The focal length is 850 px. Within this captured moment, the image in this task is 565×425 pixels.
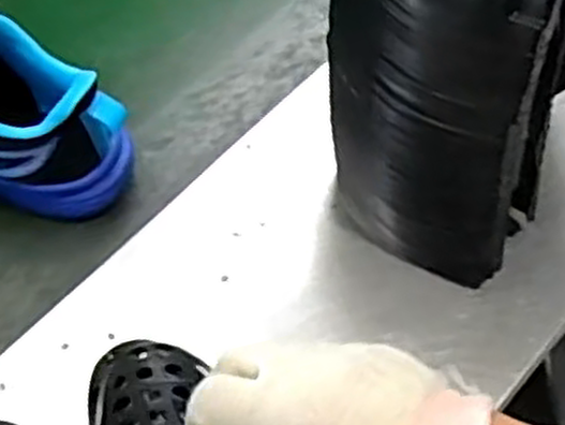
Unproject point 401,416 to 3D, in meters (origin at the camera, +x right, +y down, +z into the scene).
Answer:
(0.041, 0.071, 0.293)

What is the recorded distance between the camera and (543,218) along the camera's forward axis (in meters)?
0.56

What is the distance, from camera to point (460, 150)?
0.45 metres

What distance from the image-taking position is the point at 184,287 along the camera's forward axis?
0.52 meters

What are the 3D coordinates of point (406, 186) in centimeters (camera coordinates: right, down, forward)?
(7.1, -1.5, 49.5)

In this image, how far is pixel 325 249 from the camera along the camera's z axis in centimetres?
53.1

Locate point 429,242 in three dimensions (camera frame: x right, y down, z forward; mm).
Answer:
(88, 18, 516)

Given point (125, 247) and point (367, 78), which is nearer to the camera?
point (367, 78)

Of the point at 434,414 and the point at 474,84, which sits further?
the point at 474,84

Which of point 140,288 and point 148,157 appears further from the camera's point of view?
point 148,157

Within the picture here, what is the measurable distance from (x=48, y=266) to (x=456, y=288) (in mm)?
263

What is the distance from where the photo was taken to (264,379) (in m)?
0.32

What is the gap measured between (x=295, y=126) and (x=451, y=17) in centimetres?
18.5

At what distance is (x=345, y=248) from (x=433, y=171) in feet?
0.28

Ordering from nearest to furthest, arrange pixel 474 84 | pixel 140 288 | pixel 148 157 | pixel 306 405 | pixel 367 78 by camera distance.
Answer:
pixel 306 405 → pixel 474 84 → pixel 367 78 → pixel 140 288 → pixel 148 157

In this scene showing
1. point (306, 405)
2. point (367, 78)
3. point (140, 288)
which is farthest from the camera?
point (140, 288)

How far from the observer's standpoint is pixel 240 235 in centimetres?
54.2

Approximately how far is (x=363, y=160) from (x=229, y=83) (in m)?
0.16

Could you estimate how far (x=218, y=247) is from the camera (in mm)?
537

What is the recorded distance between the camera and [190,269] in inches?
20.76

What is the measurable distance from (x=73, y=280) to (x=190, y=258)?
0.08 m

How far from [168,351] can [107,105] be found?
0.503 feet

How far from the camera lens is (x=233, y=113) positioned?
0.62m
